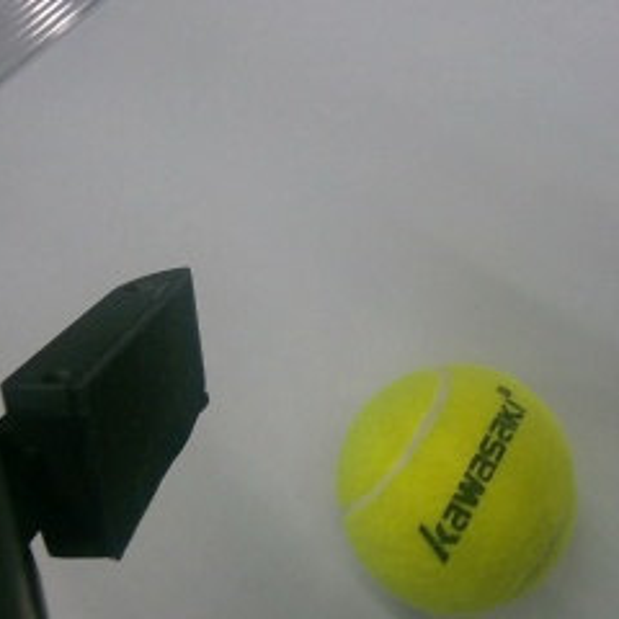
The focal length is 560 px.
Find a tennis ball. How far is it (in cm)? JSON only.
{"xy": [455, 481], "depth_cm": 12.9}
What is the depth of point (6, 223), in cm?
28.8
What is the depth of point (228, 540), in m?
0.196
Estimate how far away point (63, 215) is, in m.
0.282
